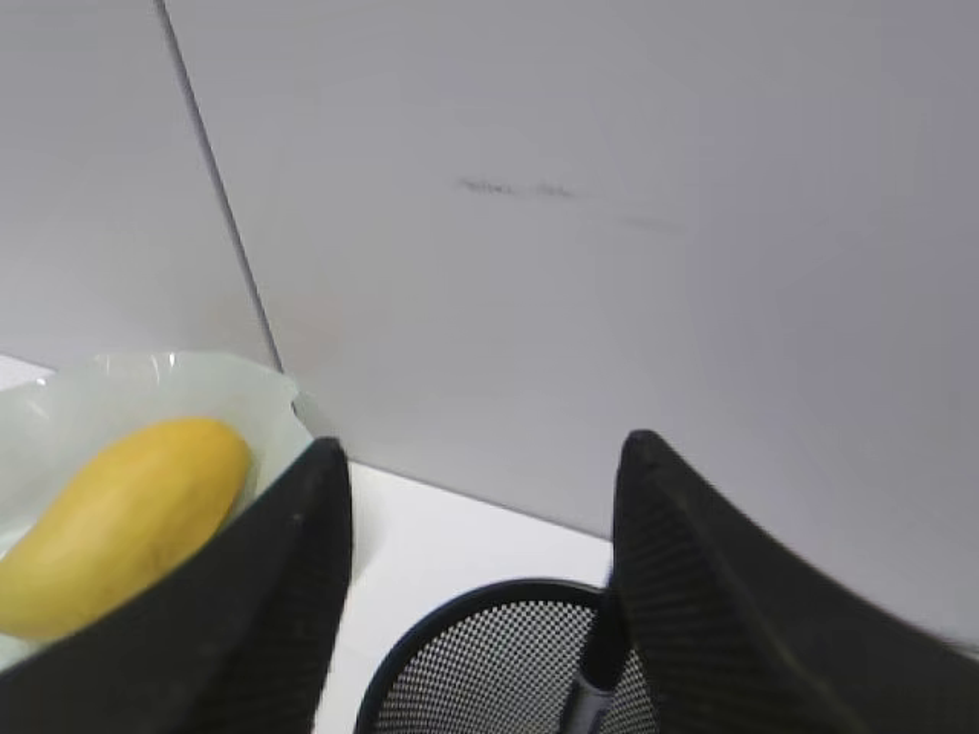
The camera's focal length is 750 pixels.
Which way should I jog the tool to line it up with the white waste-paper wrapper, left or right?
left
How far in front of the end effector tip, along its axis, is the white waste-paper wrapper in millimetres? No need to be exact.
258 mm
